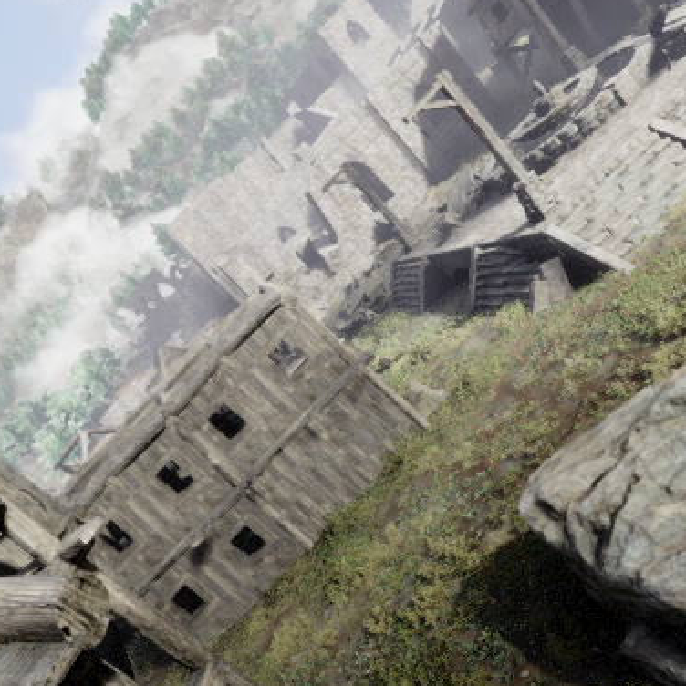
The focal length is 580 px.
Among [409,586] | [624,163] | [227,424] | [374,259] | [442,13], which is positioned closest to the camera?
[409,586]

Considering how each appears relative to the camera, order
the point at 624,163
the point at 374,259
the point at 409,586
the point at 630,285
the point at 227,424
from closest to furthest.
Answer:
the point at 409,586 < the point at 630,285 < the point at 624,163 < the point at 227,424 < the point at 374,259

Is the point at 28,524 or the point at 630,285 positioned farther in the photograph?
the point at 630,285

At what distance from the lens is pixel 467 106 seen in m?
17.2

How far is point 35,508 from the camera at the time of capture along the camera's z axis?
9810 mm

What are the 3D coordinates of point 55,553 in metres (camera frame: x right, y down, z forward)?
(-3.94, 2.88, 7.19)

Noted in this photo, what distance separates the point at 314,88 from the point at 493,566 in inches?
3029

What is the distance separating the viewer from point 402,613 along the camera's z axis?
35.1 feet

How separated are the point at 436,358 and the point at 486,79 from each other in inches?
1528

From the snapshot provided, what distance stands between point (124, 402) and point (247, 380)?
53.0 metres

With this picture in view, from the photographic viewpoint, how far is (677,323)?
12.2 meters

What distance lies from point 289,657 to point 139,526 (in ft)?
17.8

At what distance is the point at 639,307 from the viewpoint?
1368 centimetres

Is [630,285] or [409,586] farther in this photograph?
[630,285]

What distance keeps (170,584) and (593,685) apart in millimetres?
11133

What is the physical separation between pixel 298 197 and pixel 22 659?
6041 centimetres

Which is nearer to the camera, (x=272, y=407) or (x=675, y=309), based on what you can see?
(x=675, y=309)

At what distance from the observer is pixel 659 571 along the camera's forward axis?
6521 mm

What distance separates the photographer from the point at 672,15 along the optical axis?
2074 centimetres

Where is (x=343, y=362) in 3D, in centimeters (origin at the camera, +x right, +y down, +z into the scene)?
(-7, 59, 1584)

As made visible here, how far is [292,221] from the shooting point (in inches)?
2428

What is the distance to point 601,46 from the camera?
37193 millimetres

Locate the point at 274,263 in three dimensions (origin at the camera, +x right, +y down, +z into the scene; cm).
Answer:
(-623, -656, 5154)
